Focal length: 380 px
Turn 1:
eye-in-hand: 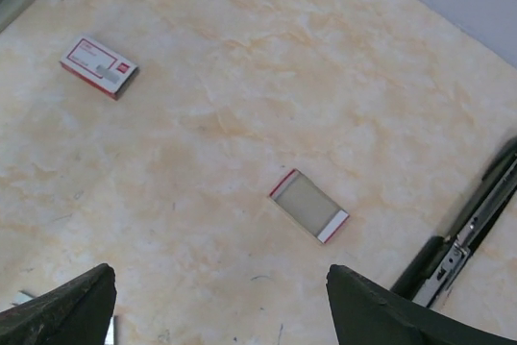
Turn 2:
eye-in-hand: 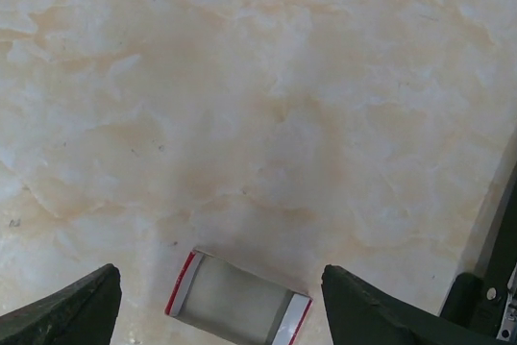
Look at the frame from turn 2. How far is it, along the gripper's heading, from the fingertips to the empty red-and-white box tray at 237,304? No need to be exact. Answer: Around 16 mm
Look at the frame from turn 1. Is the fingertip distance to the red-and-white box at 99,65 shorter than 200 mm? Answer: No
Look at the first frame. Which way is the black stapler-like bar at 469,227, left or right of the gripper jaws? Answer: Right
